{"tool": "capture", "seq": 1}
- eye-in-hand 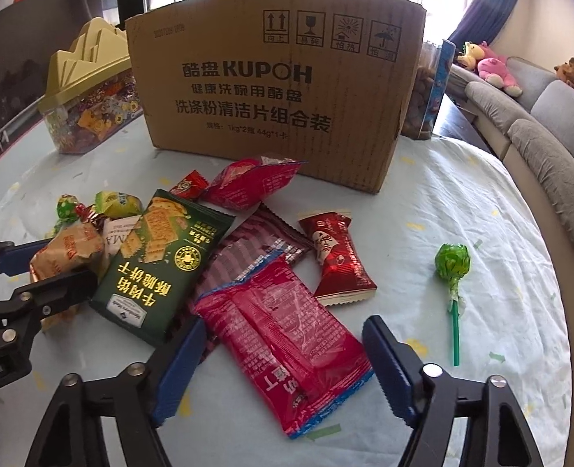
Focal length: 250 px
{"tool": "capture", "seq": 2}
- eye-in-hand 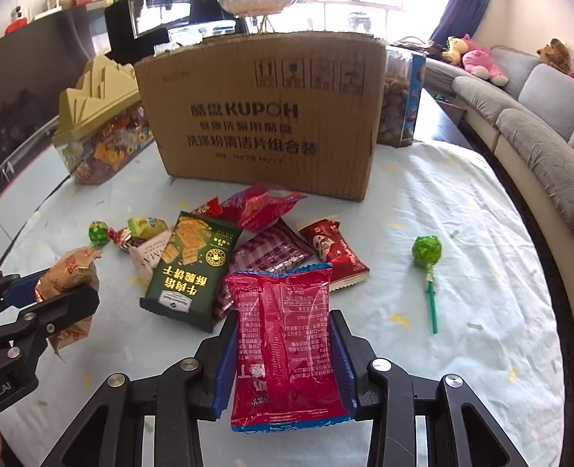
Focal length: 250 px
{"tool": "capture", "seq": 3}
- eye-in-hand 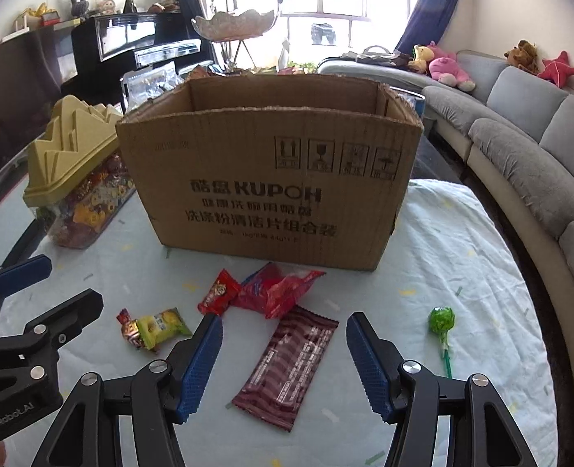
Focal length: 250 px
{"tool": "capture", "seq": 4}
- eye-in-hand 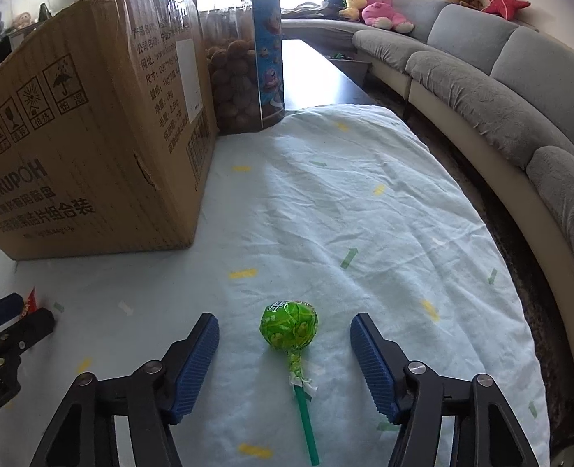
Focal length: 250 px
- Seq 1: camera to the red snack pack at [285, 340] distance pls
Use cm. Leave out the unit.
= 10.5
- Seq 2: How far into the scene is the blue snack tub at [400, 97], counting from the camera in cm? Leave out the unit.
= 27.0
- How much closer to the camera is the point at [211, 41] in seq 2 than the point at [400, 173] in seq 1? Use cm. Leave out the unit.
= 6.4
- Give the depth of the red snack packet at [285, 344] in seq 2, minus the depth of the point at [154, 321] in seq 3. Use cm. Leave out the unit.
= -8.1
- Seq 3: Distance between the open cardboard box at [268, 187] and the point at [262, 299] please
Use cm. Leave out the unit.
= 8.4
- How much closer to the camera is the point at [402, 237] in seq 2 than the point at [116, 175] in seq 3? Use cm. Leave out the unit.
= 10.3
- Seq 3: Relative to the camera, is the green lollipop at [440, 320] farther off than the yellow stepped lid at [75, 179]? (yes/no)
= no
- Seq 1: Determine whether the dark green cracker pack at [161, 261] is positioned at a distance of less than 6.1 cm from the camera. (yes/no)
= no
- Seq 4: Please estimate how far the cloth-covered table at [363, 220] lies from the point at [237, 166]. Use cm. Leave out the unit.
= 11.0
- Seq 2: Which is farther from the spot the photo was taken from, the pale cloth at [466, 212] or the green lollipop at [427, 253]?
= pale cloth
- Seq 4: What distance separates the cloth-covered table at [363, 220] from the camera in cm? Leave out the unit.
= 16.4
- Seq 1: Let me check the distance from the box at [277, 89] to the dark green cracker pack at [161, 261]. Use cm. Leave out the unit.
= 13.1
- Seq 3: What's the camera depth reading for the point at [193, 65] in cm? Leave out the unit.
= 170.7
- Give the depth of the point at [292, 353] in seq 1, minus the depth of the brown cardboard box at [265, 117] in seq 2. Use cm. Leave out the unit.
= -9.5
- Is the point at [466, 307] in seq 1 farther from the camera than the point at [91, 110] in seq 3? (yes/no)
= no
